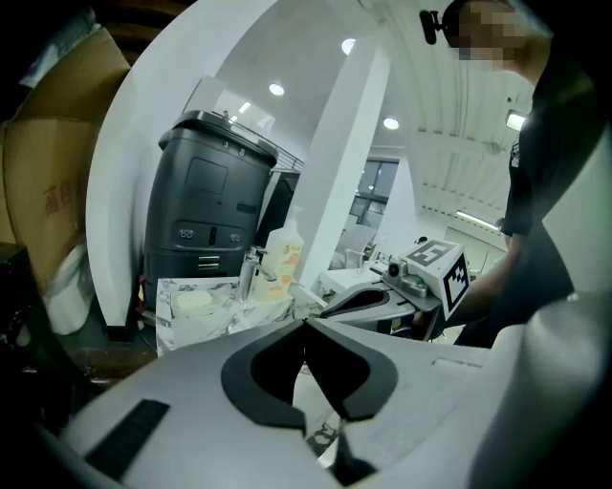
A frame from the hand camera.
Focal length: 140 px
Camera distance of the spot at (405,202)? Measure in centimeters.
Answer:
453.0 centimeters
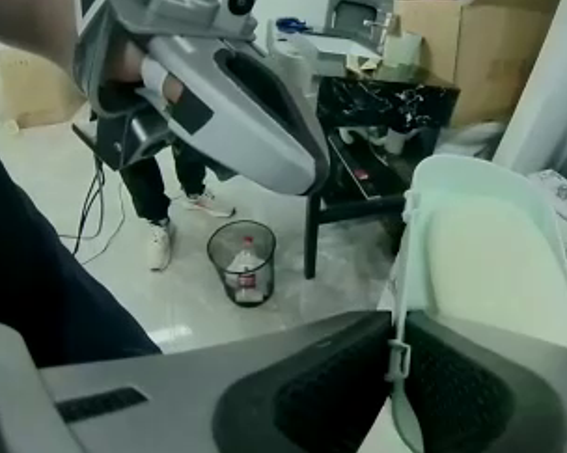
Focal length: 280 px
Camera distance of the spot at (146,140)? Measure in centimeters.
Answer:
18.1 centimeters
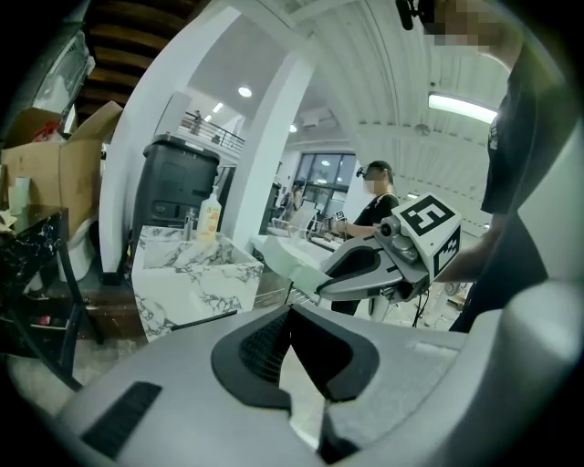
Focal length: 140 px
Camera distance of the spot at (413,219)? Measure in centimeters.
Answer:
13.5 centimeters
